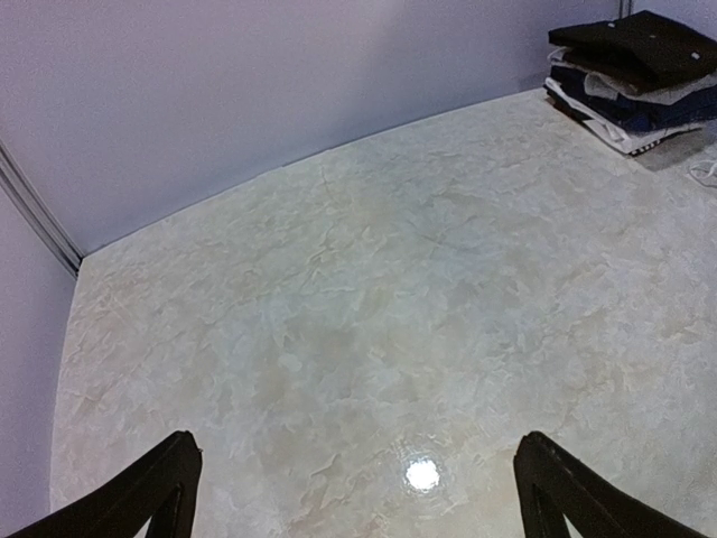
From where the picture was taken, the point at (67, 127) is about 422 millimeters away.
From the viewpoint of this photo, the point at (417, 63) is 550 millimeters away.
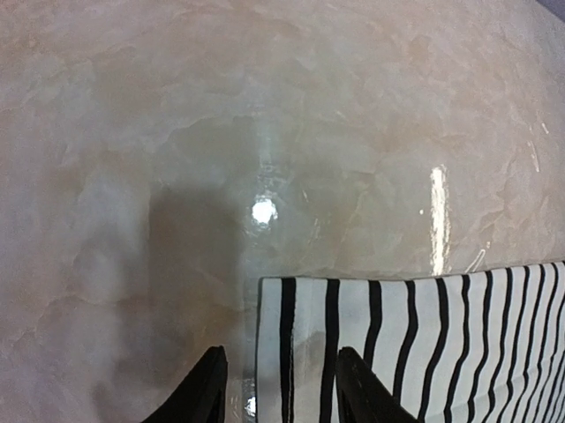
From where the picture was taken, the point at (502, 62) is about 150 millimeters away.
From the viewpoint of this photo, the point at (22, 240) is 97 millimeters away.
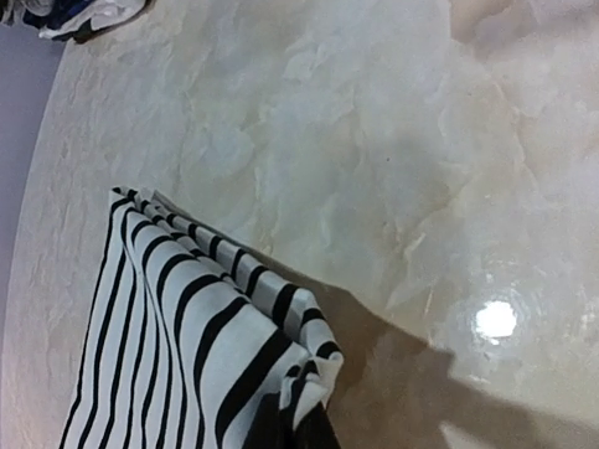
From where the picture was taken, the point at (545, 244) is about 101 millimeters away.
From the viewpoint of this photo, the point at (241, 46) is 200 millimeters away.
